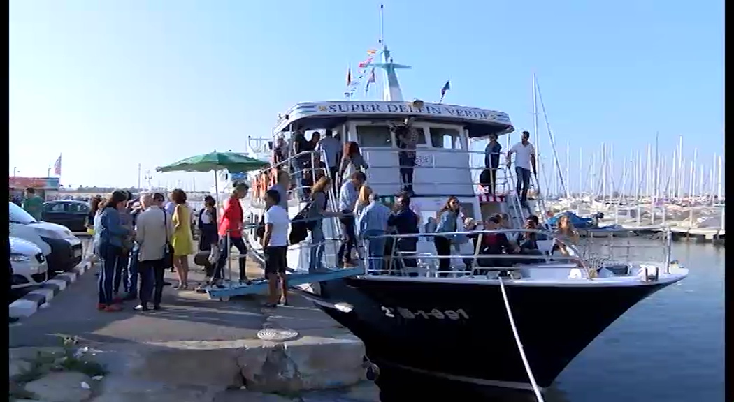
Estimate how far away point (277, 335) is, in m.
6.82
